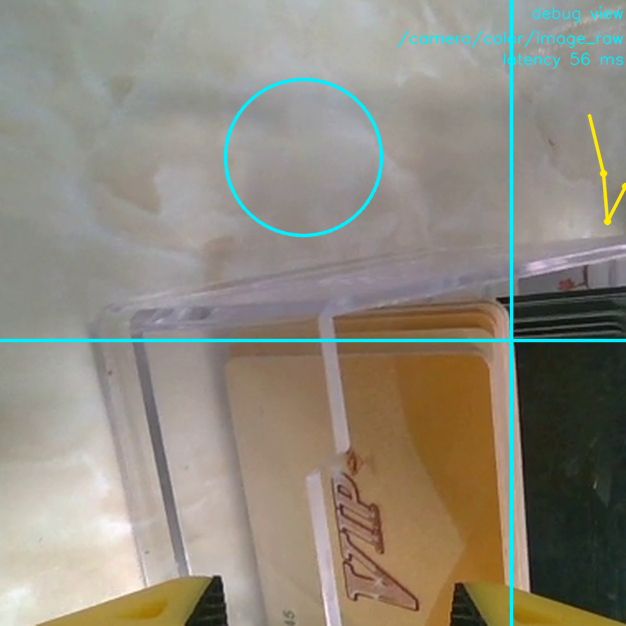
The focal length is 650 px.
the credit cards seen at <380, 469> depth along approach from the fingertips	1.3 in
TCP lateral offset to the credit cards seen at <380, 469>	right 0.3 in
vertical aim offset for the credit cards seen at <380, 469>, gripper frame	up 0.1 in
